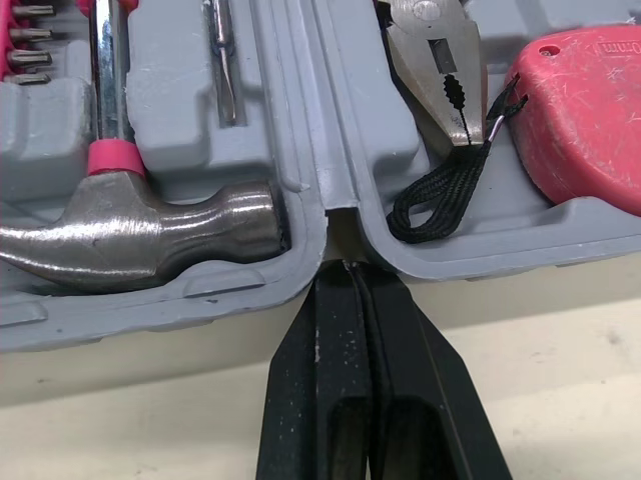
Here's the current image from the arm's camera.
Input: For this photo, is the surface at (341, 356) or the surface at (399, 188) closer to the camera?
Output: The nearer one is the surface at (341, 356).
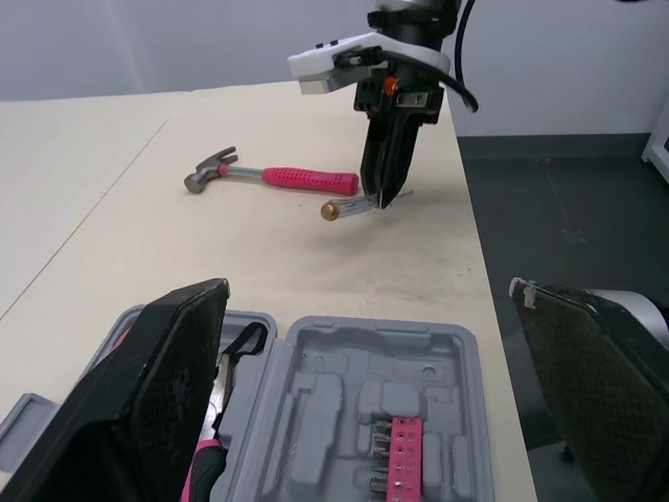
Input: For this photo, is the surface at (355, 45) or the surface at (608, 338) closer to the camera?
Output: The nearer one is the surface at (608, 338).
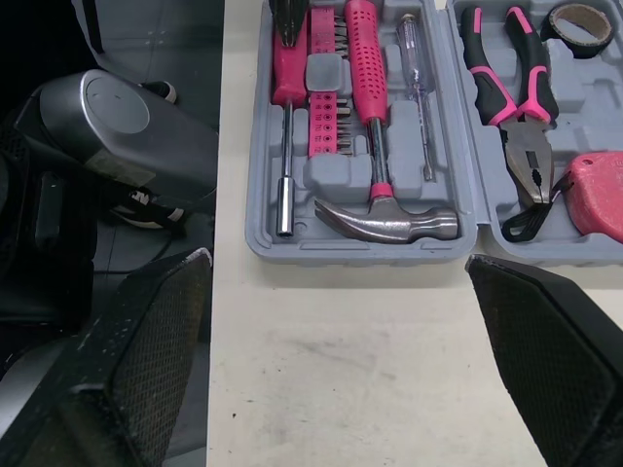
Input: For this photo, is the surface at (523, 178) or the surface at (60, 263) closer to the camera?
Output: The nearer one is the surface at (523, 178).
